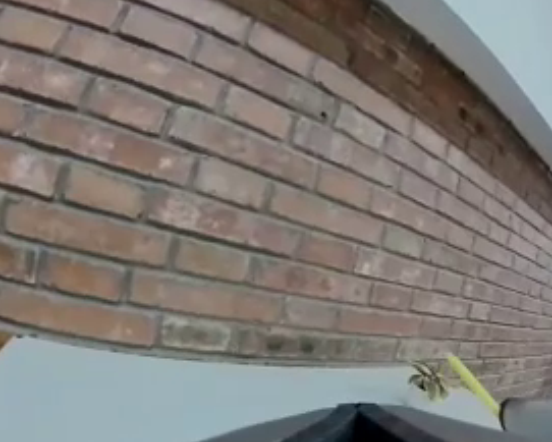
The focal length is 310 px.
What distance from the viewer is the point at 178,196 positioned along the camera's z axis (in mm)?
440

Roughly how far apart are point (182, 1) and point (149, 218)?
0.32m

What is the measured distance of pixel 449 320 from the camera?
0.65 metres

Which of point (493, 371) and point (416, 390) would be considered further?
point (493, 371)

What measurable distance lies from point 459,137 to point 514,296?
56.6 cm

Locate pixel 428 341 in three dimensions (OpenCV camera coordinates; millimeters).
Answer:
(354, 287, 631)

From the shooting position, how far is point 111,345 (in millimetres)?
414

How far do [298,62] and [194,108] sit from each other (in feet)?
0.61

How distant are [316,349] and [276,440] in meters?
0.49

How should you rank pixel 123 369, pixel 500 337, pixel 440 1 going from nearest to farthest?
1. pixel 123 369
2. pixel 440 1
3. pixel 500 337

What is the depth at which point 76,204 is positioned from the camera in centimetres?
39.5

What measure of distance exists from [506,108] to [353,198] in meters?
0.48

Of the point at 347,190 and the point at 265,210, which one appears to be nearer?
the point at 265,210

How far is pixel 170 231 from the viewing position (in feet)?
1.44

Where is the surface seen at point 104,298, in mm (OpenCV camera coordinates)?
(-241, 102, 411)

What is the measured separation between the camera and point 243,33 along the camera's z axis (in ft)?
1.48

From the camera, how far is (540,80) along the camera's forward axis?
0.53 m

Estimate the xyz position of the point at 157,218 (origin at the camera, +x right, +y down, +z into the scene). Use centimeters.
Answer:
(-16.5, -0.4, 43.3)

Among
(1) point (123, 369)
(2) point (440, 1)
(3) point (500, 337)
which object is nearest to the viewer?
(1) point (123, 369)

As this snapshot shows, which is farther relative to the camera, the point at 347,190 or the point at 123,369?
the point at 347,190

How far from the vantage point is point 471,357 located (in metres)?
0.70

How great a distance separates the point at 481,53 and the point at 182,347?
0.75 meters

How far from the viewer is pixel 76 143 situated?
391 mm
